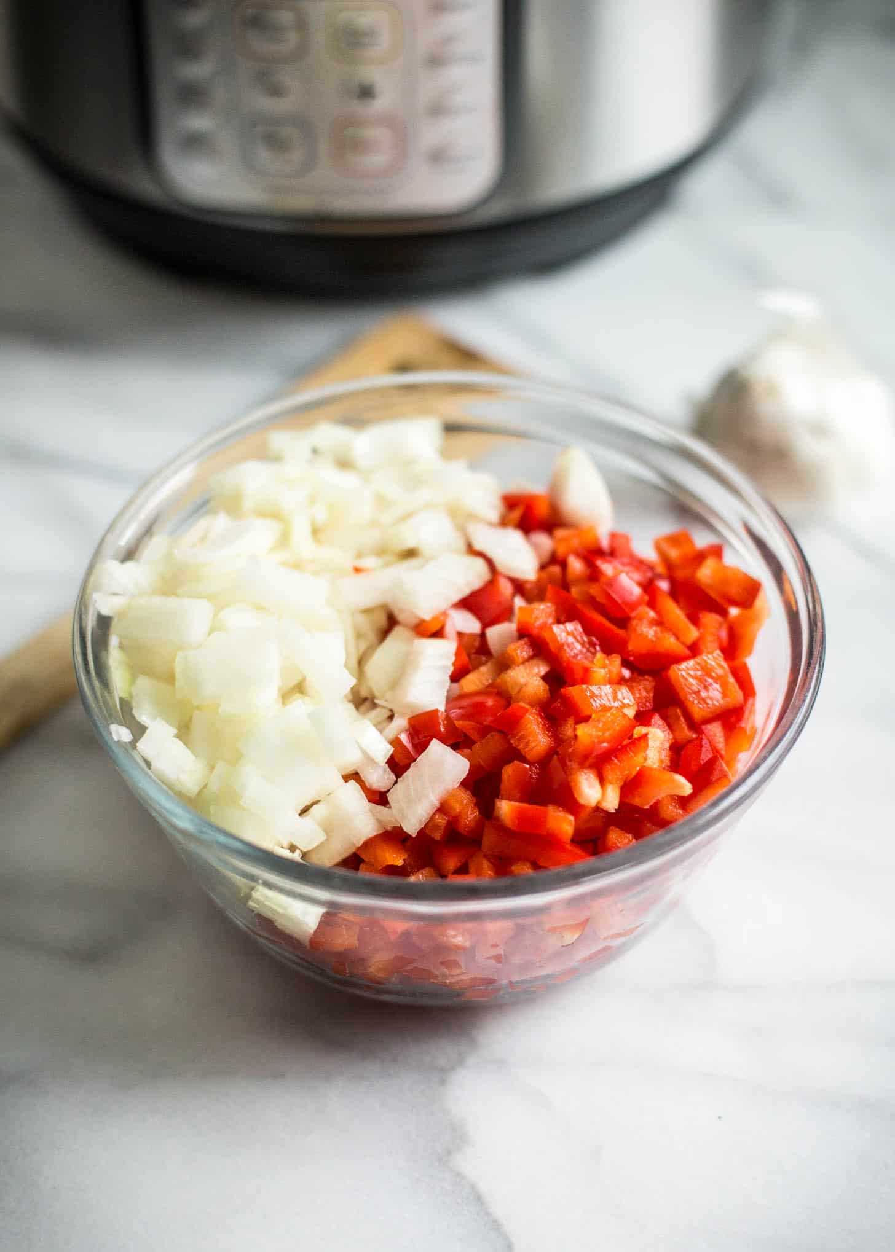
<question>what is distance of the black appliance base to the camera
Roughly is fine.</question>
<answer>595 millimeters.</answer>
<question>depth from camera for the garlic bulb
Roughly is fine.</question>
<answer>555 millimeters.</answer>
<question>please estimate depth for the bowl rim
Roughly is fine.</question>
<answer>384 millimeters.</answer>
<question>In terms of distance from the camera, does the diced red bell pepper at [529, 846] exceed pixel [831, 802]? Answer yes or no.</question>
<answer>No.</answer>
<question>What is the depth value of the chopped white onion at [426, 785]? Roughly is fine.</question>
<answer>417 millimeters.</answer>
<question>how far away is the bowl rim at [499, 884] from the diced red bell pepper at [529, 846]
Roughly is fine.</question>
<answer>26 millimeters.</answer>
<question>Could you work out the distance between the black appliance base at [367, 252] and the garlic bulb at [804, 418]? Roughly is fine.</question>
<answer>142 millimeters.</answer>
